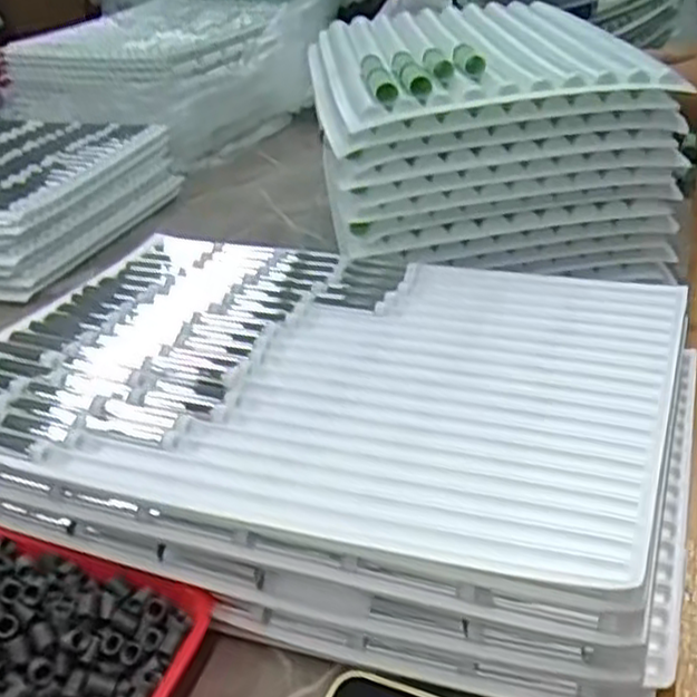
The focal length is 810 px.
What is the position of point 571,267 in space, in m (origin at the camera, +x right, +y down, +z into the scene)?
(0.215, -0.079, 0.761)

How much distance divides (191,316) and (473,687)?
13.77 inches

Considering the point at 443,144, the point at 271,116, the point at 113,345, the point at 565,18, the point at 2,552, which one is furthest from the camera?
the point at 271,116

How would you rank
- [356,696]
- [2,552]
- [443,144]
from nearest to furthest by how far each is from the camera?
1. [356,696]
2. [2,552]
3. [443,144]

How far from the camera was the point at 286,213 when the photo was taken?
109.7 cm

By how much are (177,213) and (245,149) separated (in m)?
0.21

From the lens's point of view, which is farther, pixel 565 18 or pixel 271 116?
pixel 271 116

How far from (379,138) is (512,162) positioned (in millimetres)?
121

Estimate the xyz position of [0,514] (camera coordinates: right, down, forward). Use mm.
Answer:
(-221, 104, 556)

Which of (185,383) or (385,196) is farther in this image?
(385,196)

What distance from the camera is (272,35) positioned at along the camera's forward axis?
133.6 cm

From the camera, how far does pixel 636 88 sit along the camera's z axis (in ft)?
2.18

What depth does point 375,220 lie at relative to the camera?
28.18 inches

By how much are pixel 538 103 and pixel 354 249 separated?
205 millimetres

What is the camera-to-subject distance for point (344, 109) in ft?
2.27

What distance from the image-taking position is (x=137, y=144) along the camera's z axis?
3.713 feet

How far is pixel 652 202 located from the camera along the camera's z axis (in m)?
0.73

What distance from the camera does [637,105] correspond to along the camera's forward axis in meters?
0.67

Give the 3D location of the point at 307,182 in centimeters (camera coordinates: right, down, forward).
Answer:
(-5.8, -23.9, 115.6)

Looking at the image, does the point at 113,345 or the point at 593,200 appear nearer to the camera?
the point at 113,345

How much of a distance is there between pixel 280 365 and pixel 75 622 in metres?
0.20

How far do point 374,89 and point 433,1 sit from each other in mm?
806

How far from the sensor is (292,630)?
49.0cm
